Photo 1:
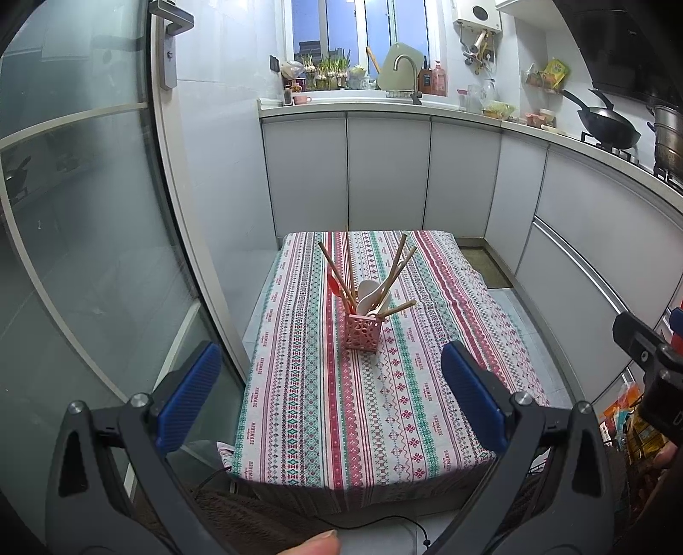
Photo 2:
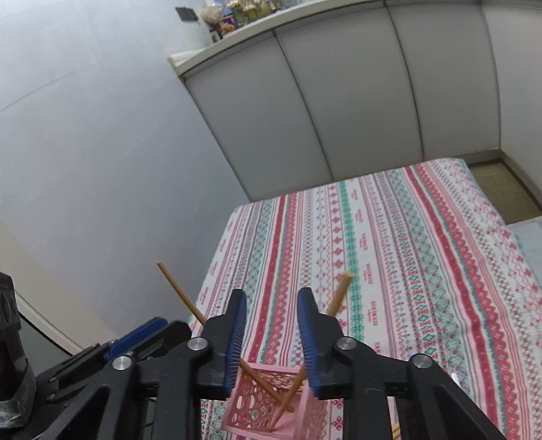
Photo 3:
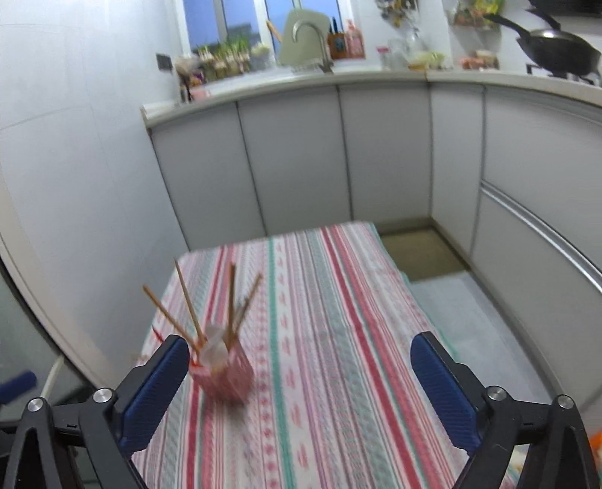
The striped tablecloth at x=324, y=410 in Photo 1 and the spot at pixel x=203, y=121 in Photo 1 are 73 centimetres apart.
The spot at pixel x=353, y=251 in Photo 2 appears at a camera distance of 39 centimetres.
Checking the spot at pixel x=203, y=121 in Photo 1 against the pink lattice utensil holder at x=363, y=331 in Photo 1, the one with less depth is the pink lattice utensil holder at x=363, y=331 in Photo 1.
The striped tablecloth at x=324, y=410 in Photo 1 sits 38 centimetres from the camera.
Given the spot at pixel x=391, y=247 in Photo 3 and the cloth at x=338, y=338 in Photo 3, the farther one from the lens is the spot at pixel x=391, y=247 in Photo 3.
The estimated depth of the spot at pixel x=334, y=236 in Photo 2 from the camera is 44 centimetres.
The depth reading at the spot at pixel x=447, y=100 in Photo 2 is 61 centimetres.
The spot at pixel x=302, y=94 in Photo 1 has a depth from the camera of 133 centimetres.
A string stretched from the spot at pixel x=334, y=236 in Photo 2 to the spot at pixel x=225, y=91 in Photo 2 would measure 66 centimetres.
